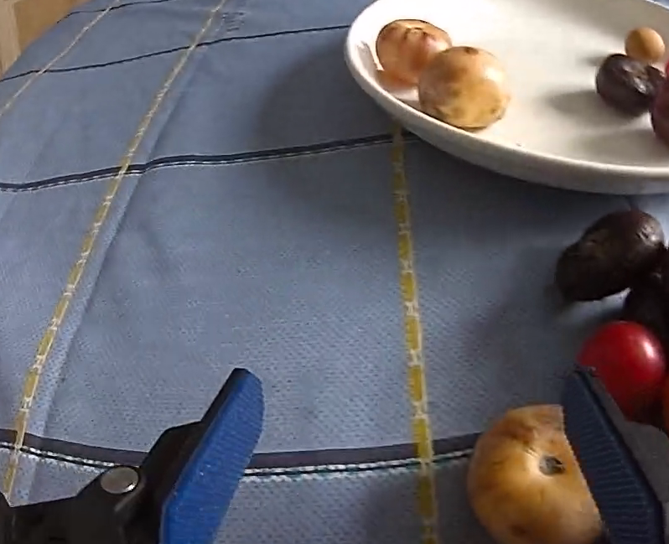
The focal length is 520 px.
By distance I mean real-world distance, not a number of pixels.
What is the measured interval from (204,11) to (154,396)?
39.8 cm

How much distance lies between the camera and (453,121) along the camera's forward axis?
0.233 metres

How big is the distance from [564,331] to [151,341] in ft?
0.522

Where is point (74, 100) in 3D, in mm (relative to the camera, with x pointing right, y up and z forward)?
(-209, 129, 353)

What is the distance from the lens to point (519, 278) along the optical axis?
19.2 centimetres

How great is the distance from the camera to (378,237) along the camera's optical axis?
0.712 feet

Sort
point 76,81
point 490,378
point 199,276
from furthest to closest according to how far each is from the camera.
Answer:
point 76,81, point 199,276, point 490,378

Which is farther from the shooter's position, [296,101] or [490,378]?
[296,101]

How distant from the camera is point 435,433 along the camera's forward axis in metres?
0.158

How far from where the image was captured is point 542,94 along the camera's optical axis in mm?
262

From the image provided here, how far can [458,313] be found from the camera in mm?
187

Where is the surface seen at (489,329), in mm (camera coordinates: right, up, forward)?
(55, -21, 180)

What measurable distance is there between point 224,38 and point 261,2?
84 mm

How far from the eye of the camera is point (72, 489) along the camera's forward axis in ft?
0.520

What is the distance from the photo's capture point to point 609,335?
13.9cm

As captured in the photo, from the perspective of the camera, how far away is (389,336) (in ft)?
0.606

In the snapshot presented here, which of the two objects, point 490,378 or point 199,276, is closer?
point 490,378

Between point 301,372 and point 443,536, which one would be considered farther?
point 301,372

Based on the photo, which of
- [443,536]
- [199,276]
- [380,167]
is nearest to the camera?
[443,536]

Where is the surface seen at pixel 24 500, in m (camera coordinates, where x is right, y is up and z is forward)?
(-0.120, -0.086, 0.155)

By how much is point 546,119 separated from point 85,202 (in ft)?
0.839

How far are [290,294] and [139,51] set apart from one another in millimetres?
321

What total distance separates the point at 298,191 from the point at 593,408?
0.181 metres
